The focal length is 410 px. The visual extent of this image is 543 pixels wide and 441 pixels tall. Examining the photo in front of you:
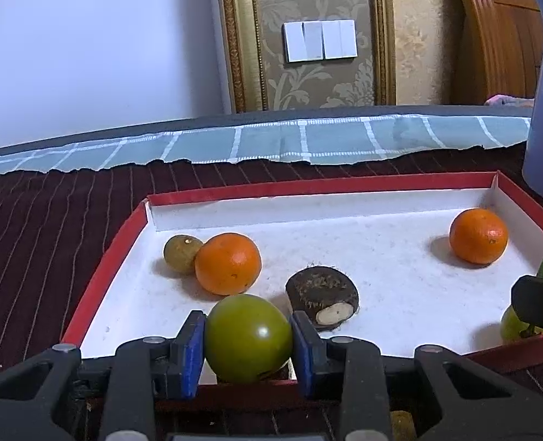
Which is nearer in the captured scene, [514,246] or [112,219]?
[514,246]

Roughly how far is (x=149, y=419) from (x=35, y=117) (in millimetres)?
978

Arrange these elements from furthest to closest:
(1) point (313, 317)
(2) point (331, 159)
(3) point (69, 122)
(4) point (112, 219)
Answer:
(3) point (69, 122)
(2) point (331, 159)
(4) point (112, 219)
(1) point (313, 317)

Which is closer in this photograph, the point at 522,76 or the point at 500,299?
the point at 500,299

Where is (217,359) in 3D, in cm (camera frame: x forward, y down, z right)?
(13.3, 4.7, -1.8)

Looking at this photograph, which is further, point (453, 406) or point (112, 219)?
point (112, 219)

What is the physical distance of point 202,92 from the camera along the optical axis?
925 mm

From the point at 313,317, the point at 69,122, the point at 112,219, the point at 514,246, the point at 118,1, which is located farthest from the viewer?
the point at 69,122

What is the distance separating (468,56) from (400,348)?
39.98 inches

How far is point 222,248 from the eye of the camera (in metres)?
0.259

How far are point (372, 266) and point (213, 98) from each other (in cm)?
75.9

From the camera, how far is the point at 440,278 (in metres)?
0.263

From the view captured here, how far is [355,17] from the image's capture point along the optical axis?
2.800 feet

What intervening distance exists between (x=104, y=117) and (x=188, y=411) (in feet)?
2.801

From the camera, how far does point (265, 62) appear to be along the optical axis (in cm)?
84.5

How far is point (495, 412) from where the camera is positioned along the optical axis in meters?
0.063

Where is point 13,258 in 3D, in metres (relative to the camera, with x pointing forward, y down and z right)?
(0.322, 0.035, -0.236)

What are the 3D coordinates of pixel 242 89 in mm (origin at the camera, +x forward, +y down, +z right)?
(845, -279, -61)

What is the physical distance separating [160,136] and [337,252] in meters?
0.385

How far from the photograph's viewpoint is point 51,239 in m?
0.349

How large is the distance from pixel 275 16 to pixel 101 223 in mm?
648

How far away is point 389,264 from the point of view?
0.928ft

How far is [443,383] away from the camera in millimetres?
79
